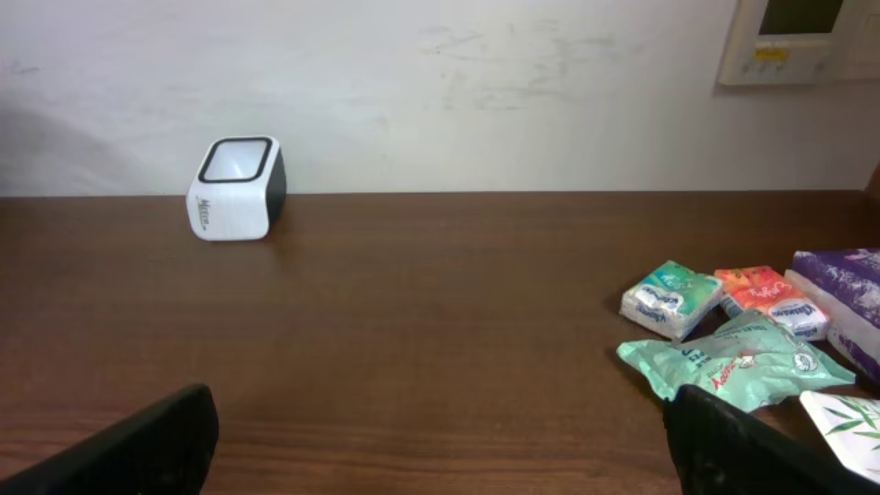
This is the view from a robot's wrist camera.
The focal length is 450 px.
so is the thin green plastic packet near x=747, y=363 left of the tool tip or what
No.

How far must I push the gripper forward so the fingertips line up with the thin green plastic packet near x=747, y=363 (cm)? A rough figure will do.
16 cm in the pointing direction.

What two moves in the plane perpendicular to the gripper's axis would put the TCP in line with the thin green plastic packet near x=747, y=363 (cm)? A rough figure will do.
You'd move 20 cm to the right and 12 cm down.

